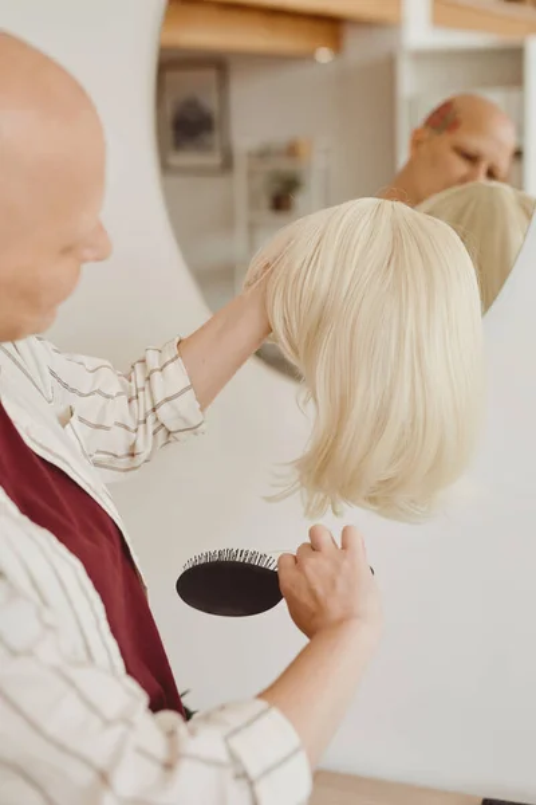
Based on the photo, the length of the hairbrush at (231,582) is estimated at 0.2 m.
